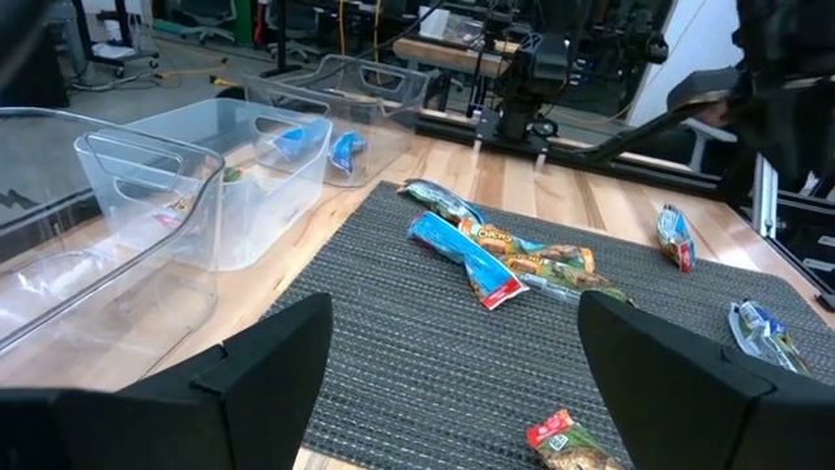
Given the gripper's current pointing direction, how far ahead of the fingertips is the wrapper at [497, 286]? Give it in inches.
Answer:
8.8
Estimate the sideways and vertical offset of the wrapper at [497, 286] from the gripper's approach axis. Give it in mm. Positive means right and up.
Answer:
[+54, -104]
